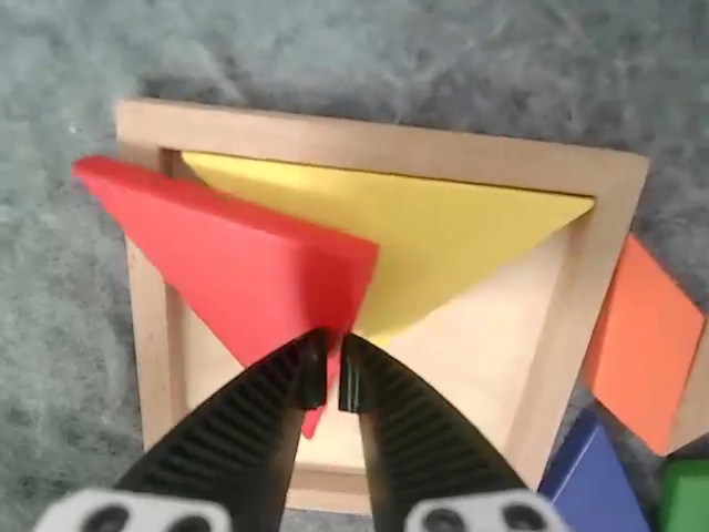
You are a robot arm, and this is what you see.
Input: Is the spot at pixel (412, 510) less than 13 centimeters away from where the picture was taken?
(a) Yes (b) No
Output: (a)
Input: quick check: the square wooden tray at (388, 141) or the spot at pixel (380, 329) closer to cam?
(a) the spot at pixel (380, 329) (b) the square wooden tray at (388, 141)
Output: (b)
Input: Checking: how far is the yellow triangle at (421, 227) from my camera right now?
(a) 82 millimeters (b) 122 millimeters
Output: (b)
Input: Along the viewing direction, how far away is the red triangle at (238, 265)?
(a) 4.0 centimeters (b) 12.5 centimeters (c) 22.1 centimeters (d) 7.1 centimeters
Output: (b)
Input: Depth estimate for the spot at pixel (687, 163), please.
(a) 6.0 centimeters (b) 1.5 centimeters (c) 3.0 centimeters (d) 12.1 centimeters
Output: (d)
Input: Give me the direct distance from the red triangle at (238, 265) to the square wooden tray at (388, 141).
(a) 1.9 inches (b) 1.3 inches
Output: (a)
